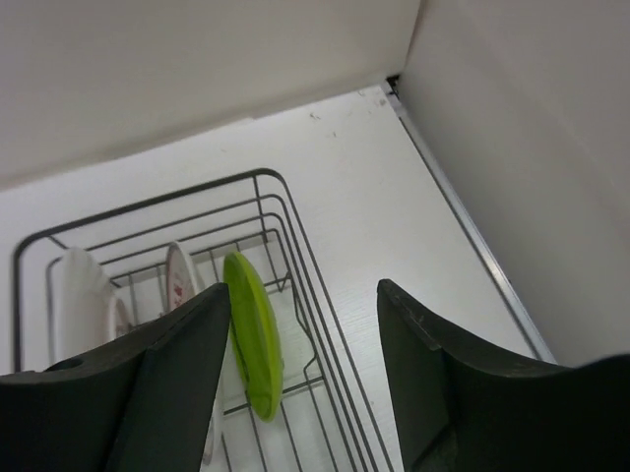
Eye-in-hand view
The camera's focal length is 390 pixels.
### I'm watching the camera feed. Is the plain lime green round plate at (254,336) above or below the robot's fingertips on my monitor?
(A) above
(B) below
B

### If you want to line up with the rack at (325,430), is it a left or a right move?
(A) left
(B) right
B

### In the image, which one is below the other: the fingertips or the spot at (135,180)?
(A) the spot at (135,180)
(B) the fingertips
B

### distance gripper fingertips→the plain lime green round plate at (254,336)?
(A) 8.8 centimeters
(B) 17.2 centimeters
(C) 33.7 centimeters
B

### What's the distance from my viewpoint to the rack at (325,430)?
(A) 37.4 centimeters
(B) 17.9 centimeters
A

